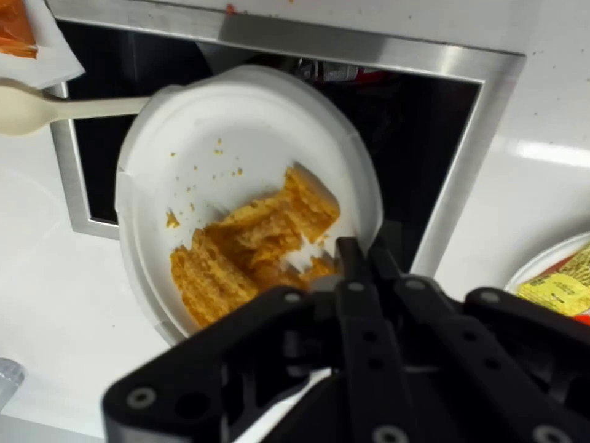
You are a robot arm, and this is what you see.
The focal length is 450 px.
The spot at 363,343 or the white dish at 547,255: which one is nearer the camera?
Answer:
spot at 363,343
The cream-coloured spoon at 17,110 or the spot at 457,82: which one is nearer the camera?
Answer:
spot at 457,82
The yellow printed packet at 585,277 or the spot at 386,332: which one is nearer the camera?
Answer:
spot at 386,332
The spot at 461,184 or the spot at 494,282: which one is nearer the camera?
Answer:
spot at 461,184
The spot at 106,316 or the spot at 437,123: which one is nearer the camera?
Answer:
spot at 437,123
How far is the white dish at 547,255 away from the yellow printed packet at 585,277, in inches? No need to be exact. Just the number.
Answer:
1
How far is the spot at 363,343 located from the cream-coloured spoon at 17,110, in inches? No need to be exact. Just the number.
Answer:
12
